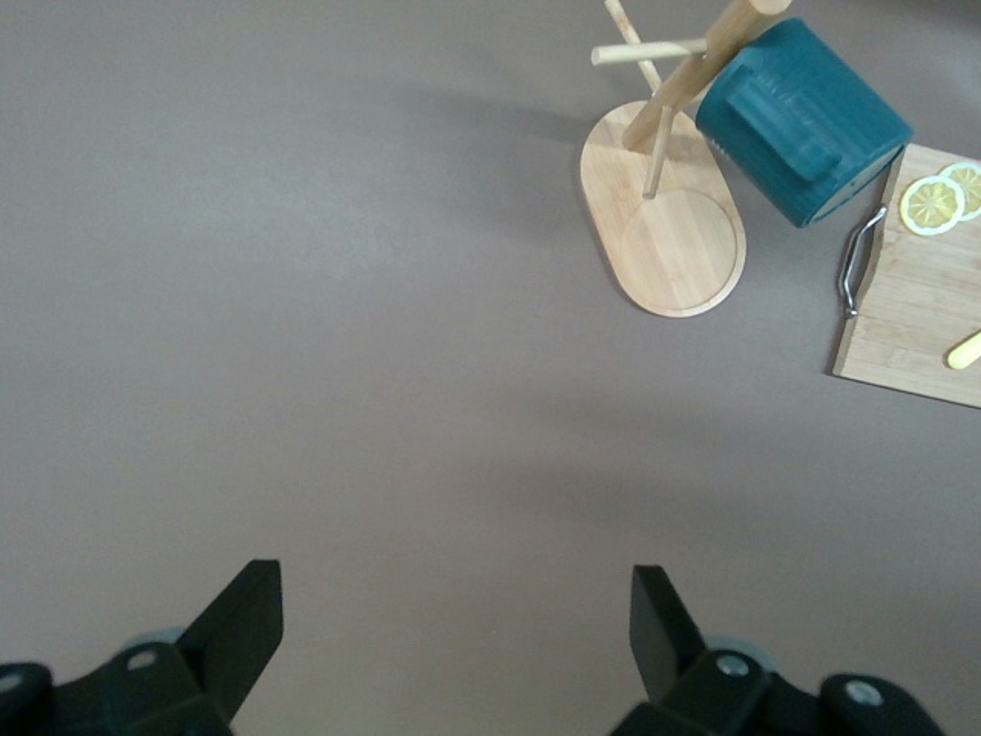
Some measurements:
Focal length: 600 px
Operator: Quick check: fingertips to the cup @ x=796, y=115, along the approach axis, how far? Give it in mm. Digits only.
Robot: 180
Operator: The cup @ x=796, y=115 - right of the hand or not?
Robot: Yes.
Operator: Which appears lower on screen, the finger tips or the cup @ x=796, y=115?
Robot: The finger tips.
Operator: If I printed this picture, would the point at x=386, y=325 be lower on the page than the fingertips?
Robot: No.
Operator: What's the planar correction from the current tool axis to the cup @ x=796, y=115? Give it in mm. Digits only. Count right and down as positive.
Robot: [177, -191]
